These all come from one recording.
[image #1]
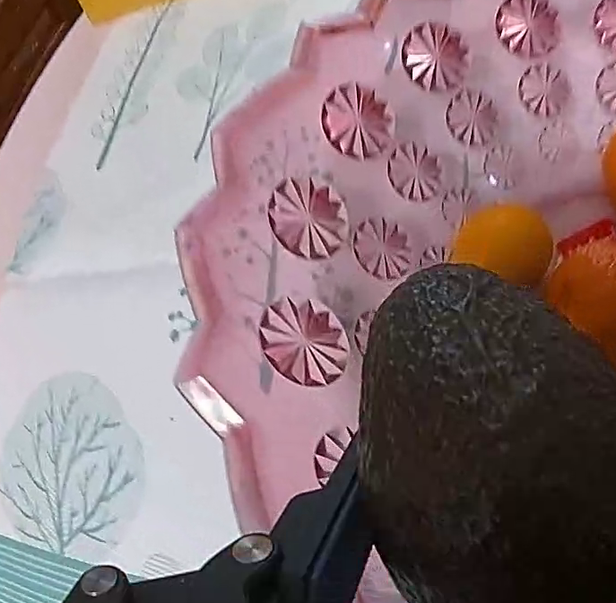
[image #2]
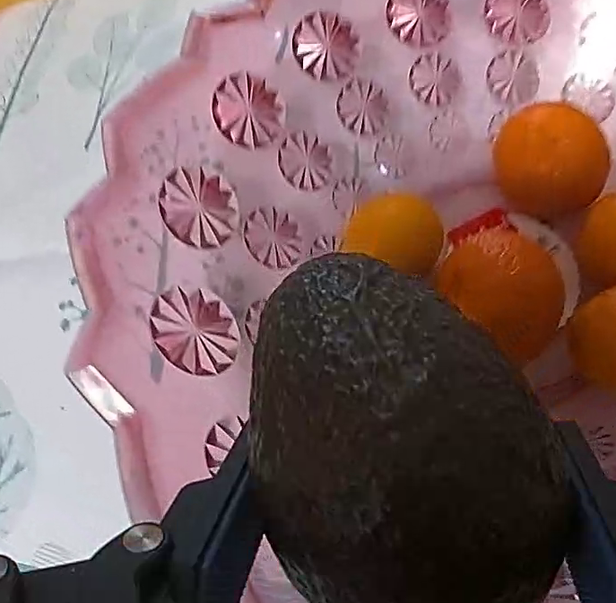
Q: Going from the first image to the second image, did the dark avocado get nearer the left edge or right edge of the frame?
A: left edge
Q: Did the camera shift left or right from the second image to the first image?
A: left
